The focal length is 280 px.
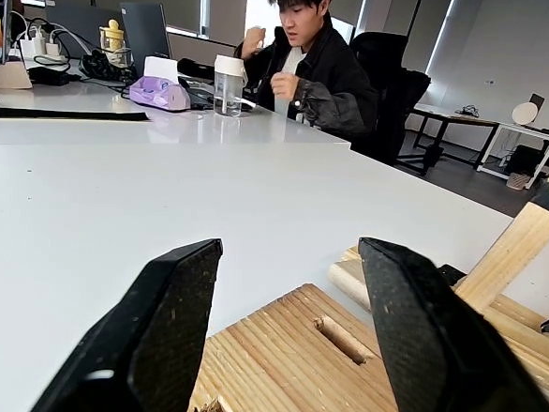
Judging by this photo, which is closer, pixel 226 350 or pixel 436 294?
pixel 436 294

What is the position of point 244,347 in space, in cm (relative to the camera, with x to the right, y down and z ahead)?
(-1.7, 8.1, 15.7)

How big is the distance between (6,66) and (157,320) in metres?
0.835

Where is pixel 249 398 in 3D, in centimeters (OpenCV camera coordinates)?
(-1.2, 9.4, 13.3)

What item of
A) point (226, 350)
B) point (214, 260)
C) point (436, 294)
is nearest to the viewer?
point (436, 294)

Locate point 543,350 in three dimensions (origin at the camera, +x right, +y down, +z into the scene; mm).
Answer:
(204, 109, 199)

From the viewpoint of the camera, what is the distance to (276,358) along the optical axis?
0.510 feet

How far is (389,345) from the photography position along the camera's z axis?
7.5cm

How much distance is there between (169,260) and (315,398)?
0.117 meters

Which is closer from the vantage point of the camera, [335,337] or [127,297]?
[127,297]

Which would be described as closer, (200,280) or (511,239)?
(200,280)

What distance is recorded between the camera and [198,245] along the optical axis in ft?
0.296

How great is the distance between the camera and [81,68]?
2.897 feet

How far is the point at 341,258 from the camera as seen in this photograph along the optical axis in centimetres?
29.7

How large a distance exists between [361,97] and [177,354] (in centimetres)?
101.0

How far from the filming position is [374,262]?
8.5cm

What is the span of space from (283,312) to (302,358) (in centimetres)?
3.5

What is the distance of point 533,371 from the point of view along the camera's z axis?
184 mm

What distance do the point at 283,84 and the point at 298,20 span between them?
234 millimetres

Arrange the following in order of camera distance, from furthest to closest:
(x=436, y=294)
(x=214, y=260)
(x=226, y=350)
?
1. (x=226, y=350)
2. (x=214, y=260)
3. (x=436, y=294)

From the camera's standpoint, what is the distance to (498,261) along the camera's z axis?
188mm

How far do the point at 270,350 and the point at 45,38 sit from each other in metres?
1.179

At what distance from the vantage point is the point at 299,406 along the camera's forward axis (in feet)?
0.437
